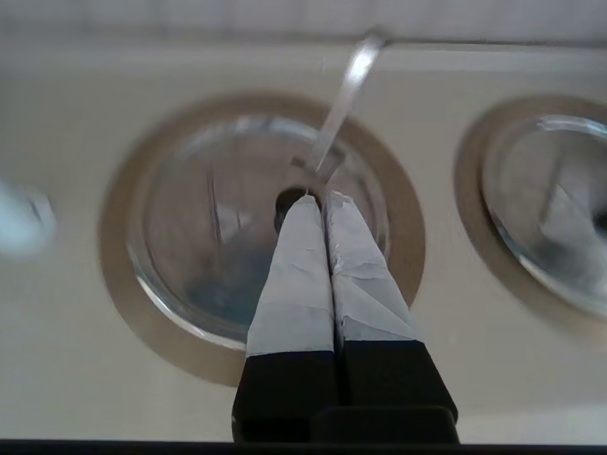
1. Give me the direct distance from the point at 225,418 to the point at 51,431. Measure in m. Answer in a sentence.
The point at 225,418 and the point at 51,431 are 0.130 m apart.
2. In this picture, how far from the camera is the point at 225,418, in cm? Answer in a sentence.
The point at 225,418 has a depth from the camera of 31.1 cm.
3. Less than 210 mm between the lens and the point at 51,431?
no
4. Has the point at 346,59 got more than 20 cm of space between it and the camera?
yes
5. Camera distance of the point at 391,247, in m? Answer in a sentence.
Measured from the camera, the point at 391,247 is 0.407 m away.
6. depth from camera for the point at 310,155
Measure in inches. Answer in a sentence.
Looking through the camera, the point at 310,155 is about 17.2 in away.
